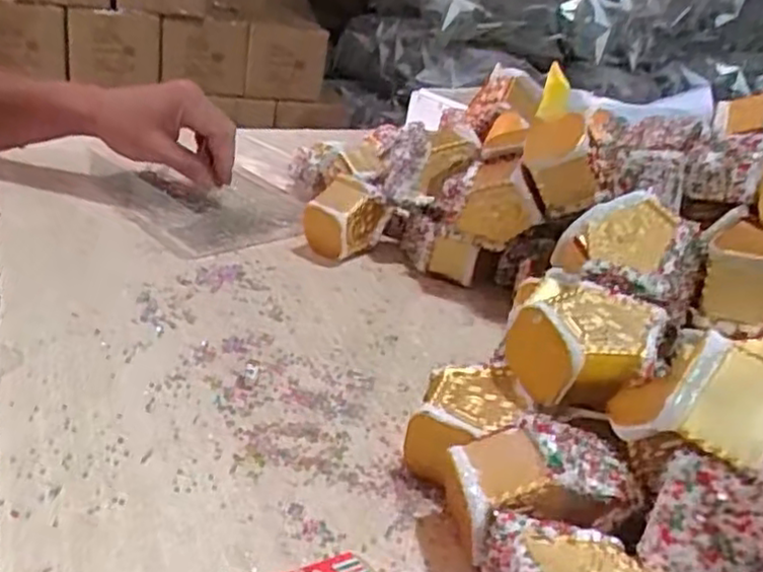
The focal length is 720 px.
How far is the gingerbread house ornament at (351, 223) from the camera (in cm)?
63.4
